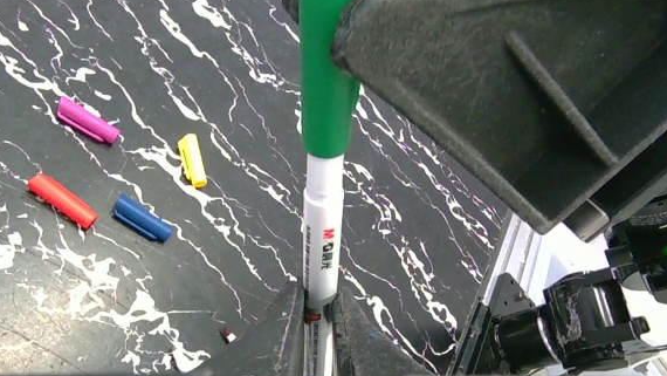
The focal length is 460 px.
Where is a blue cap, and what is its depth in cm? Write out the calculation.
Pixel: (133, 213)
Endpoints: (116, 203), (168, 236)
Apparent span = √((168 − 116)² + (236 − 203)²) = 62 px
Actual span ≈ 3.9 cm
Distance = focal length × actual span ÷ apparent span = 460 × 3.9 ÷ 62 = 28.9 cm
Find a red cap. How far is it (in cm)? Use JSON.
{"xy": [42, 184], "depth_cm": 27.4}
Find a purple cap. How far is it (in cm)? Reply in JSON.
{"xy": [70, 113], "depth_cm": 30.6}
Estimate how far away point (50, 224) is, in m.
0.279
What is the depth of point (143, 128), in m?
0.346
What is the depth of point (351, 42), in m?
0.074
